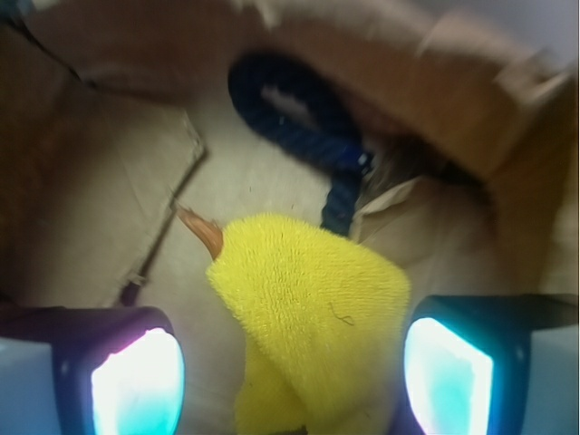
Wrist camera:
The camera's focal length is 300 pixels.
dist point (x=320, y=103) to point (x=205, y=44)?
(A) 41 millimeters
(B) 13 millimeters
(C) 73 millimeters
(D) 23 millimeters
(C) 73 millimeters
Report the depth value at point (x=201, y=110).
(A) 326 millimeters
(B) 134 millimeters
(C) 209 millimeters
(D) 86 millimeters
(C) 209 millimeters
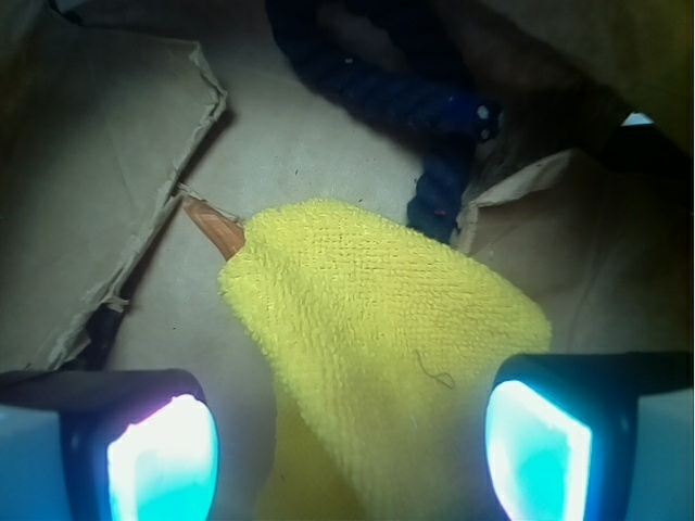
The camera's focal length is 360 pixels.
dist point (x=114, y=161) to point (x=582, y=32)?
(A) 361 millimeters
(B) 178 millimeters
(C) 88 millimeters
(B) 178 millimeters
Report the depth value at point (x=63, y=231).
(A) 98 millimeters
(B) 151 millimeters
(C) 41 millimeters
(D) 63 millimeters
(B) 151 millimeters
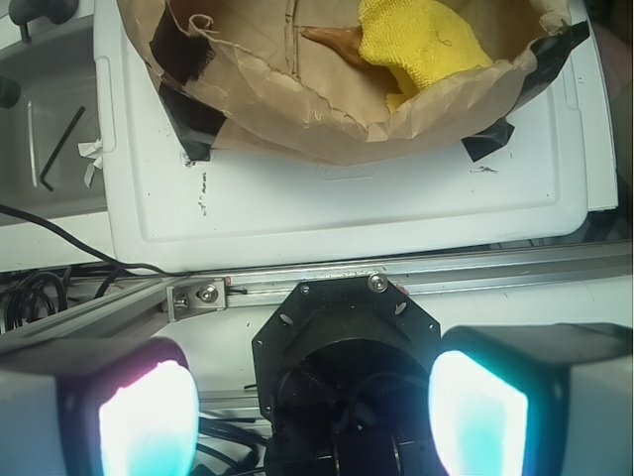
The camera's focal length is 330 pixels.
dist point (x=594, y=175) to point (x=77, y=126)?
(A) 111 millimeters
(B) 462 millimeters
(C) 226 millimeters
(B) 462 millimeters
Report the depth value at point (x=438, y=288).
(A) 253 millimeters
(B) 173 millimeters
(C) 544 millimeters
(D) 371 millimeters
(A) 253 millimeters
